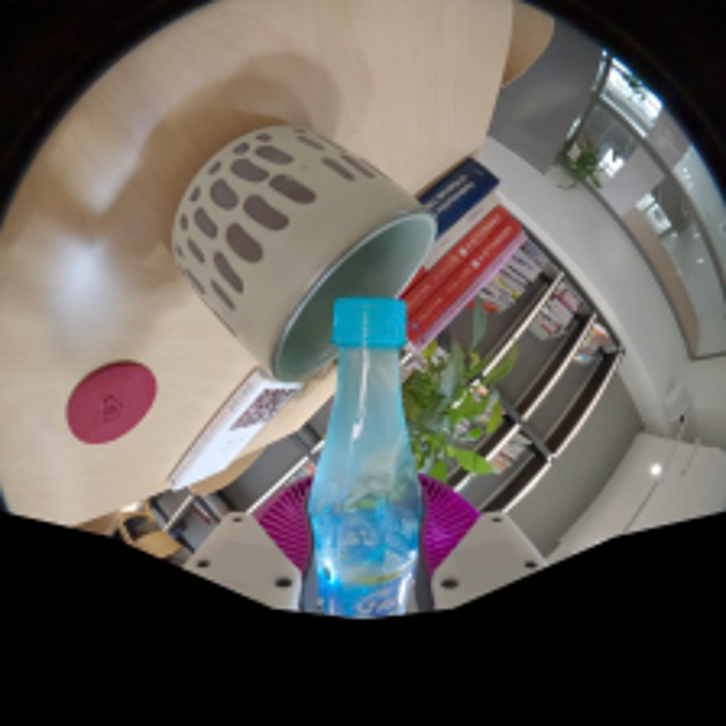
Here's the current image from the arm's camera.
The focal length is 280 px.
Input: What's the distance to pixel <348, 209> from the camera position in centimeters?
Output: approximately 7.2 cm
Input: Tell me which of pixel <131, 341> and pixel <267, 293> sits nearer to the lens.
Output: pixel <267, 293>
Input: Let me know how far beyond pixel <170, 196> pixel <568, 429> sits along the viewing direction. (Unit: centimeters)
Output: approximately 154.1 cm
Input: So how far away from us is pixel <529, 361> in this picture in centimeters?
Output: approximately 189.0 cm
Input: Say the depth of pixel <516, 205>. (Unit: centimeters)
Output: approximately 157.8 cm
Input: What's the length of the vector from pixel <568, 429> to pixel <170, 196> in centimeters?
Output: approximately 228.6 cm
